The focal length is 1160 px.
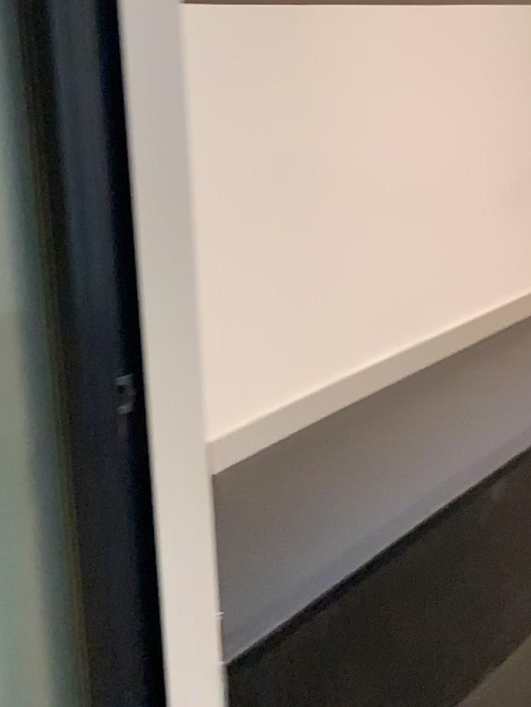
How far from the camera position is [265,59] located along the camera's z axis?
2.71m

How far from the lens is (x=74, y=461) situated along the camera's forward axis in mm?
1407

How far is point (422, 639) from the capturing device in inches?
98.0

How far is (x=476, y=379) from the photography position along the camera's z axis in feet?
11.0

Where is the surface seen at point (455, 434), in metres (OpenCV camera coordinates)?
(0.47, 0.20, 2.93)

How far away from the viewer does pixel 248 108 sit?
2.68 metres

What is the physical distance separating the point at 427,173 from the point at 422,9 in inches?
18.8

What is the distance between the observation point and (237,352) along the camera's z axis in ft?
9.03

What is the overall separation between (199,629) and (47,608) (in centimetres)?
43

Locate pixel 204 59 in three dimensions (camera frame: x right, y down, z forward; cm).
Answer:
(-13, -65, 251)

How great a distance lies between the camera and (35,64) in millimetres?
1253

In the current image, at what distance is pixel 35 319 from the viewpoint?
1.32 meters

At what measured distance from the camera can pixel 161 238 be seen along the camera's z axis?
1.70m

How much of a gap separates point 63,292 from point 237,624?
34.2 inches

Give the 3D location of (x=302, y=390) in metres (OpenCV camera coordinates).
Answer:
(0.10, 0.10, 3.02)
